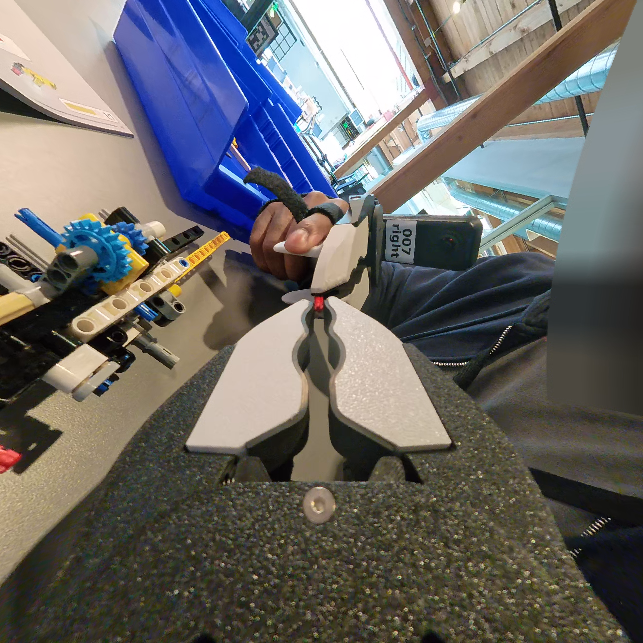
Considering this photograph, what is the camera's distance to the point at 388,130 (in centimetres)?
481.7

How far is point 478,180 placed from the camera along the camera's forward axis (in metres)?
3.673

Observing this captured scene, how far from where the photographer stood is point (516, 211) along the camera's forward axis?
3357mm

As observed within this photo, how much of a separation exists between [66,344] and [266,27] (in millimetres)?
2802

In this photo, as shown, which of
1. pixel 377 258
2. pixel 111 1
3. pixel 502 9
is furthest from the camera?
pixel 502 9

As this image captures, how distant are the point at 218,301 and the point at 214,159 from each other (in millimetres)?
120

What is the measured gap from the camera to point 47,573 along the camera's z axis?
82mm

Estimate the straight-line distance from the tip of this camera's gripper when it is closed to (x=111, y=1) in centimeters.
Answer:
59.3

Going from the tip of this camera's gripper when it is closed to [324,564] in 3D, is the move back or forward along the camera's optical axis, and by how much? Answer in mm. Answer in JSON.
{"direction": "back", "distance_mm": 101}

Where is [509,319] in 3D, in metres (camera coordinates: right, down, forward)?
(0.202, -0.002, 0.290)

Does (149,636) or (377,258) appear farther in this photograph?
(377,258)

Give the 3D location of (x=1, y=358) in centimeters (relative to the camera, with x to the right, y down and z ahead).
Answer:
(-8.8, 1.0, 7.4)

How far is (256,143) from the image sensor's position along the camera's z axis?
0.457 meters

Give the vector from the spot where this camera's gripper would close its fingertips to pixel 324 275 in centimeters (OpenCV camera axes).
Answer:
(0.2, -1.6, 0.3)

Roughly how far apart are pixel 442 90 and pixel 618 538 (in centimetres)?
620.3

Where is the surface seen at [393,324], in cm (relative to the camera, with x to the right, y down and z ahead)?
(11.4, 0.4, 42.6)

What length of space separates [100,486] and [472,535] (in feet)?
0.412

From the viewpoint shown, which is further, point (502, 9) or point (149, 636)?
point (502, 9)

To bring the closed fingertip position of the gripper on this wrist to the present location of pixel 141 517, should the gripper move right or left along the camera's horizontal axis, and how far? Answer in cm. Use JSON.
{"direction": "left", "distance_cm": 3.4}

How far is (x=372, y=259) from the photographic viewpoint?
22.6 cm

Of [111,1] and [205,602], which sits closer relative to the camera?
[205,602]

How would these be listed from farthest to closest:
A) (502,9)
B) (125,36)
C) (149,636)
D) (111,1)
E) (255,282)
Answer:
(502,9) > (111,1) > (125,36) > (255,282) > (149,636)

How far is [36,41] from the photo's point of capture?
8.12 inches

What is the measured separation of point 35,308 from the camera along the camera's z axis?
3.24 inches

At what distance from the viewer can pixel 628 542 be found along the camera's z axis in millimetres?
152

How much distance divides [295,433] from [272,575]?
0.031 m

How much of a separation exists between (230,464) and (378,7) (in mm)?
6813
